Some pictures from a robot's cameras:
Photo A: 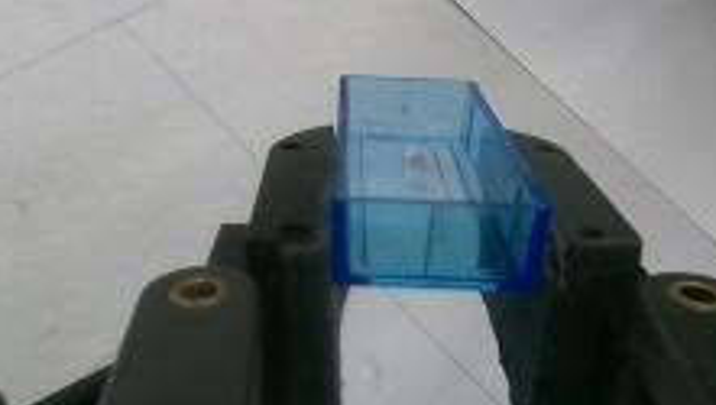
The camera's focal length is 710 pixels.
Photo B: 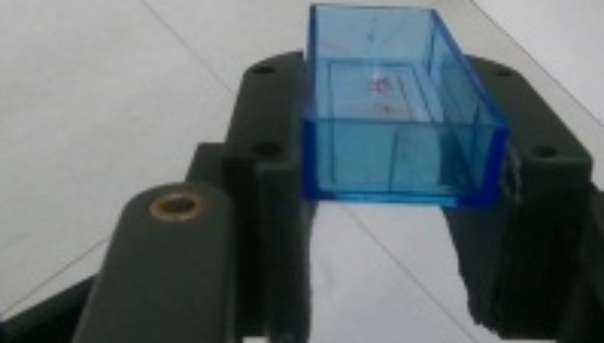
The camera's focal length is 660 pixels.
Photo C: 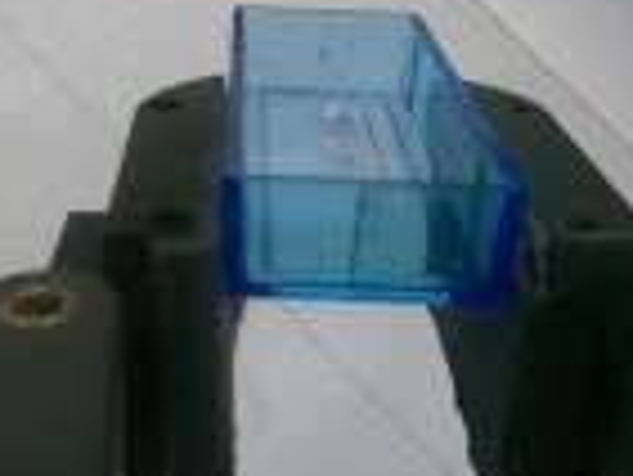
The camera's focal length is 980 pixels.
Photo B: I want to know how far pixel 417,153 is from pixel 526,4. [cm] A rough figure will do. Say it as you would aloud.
nineteen centimetres
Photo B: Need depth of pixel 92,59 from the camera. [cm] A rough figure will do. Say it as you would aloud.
twenty-one centimetres
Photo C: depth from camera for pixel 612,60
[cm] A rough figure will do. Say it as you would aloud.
twenty-six centimetres
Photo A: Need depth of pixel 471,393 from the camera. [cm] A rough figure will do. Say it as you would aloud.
nineteen centimetres
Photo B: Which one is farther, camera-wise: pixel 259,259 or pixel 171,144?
pixel 171,144
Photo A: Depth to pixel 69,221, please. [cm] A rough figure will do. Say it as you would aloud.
nineteen centimetres
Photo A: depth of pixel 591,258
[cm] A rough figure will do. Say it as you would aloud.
eight centimetres
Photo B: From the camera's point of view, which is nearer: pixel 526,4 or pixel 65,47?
pixel 65,47
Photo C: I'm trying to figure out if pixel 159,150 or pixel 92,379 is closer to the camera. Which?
pixel 92,379
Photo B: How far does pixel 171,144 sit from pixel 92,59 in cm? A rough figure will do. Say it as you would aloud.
four centimetres
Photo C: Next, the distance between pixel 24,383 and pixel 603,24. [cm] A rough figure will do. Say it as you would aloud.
twenty-three centimetres
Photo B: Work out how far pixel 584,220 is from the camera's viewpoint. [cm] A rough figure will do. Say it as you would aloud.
nine centimetres
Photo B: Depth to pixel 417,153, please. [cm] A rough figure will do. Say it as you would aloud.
nine centimetres
